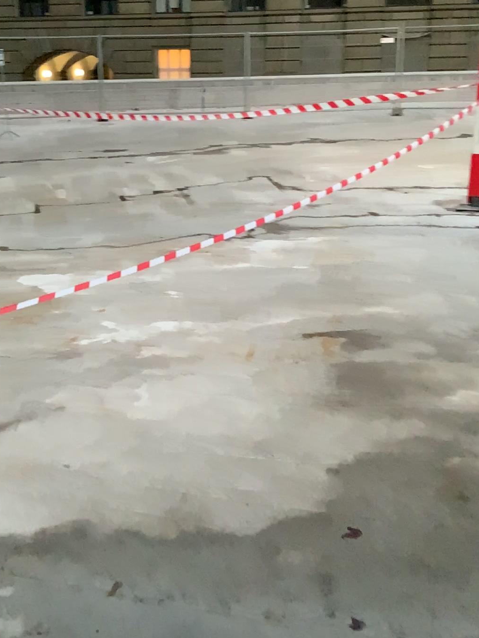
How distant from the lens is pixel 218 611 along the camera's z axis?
220cm

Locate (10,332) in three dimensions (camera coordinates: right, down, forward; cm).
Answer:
(-135, 8, 438)

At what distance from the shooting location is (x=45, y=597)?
226 centimetres

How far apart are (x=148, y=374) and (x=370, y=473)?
1.35 m

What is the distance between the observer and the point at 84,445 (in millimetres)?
3129

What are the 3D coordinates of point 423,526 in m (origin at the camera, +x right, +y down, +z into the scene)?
(0.60, 0.68, 2.56)

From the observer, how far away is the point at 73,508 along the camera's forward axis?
2.70m

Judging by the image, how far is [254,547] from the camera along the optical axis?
2469 millimetres

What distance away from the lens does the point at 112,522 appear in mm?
2612

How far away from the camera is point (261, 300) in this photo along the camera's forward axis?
4854 mm

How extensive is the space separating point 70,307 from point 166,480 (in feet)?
7.25

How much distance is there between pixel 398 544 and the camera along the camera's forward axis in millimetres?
2477

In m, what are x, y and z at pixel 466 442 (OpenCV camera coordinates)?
(0.90, 0.48, 3.07)

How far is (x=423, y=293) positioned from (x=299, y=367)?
1.42 meters

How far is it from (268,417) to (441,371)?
3.15ft

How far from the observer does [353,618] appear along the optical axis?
217 cm
